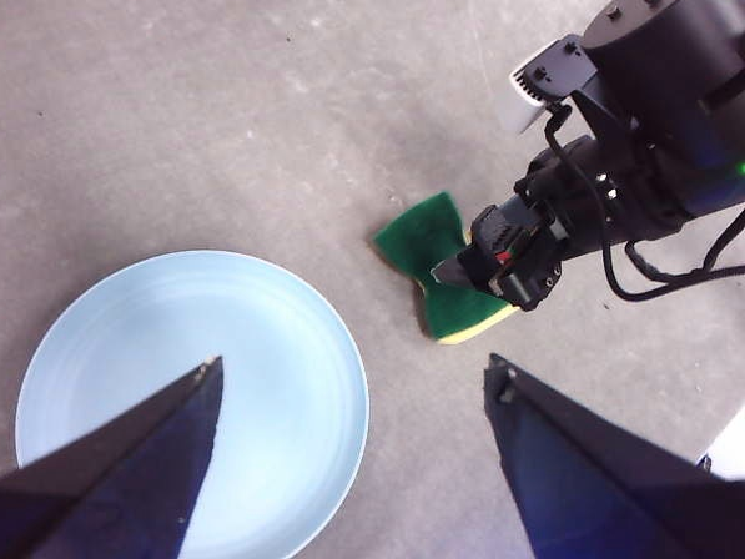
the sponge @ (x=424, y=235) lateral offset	5 centimetres to the right
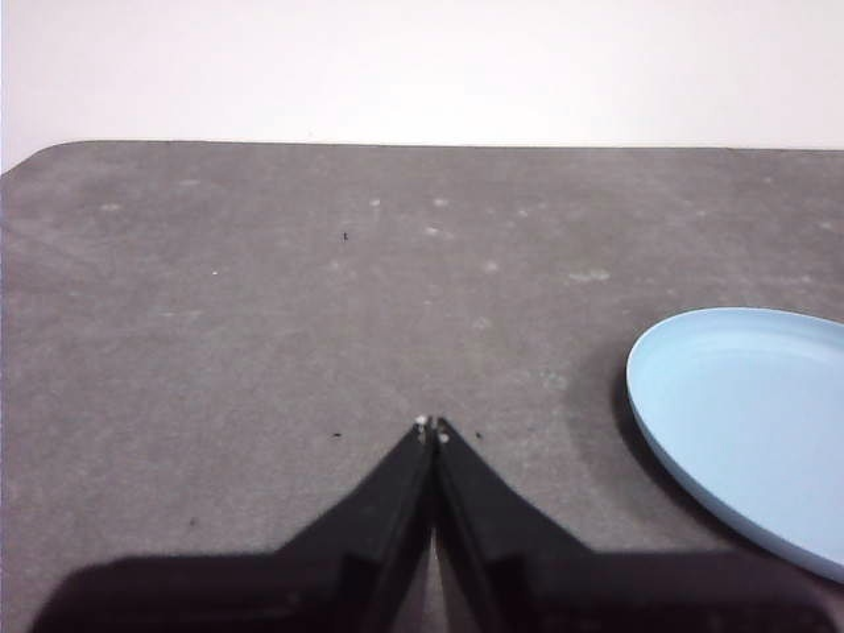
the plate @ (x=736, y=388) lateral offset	18 centimetres to the right
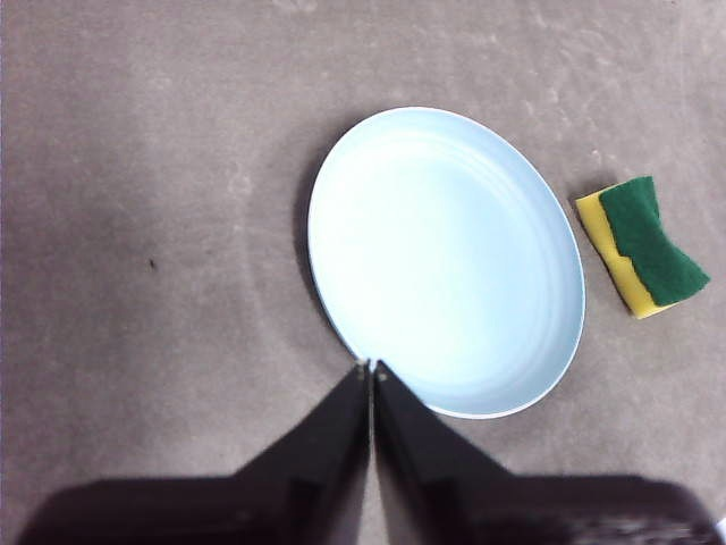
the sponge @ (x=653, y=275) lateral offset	22 centimetres to the right
